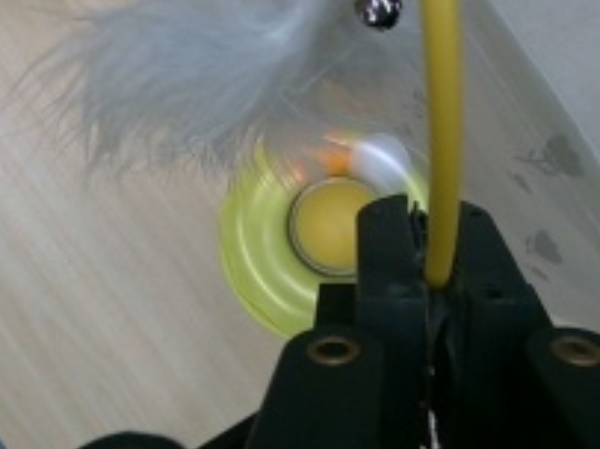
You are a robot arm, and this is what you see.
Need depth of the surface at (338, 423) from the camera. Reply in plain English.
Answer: 6.3 cm.
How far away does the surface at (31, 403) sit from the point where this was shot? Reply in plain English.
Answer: About 41.6 cm.
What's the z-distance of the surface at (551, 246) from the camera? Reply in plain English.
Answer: About 29.9 cm from the camera.
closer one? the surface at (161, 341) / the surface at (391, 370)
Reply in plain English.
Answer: The surface at (391, 370).
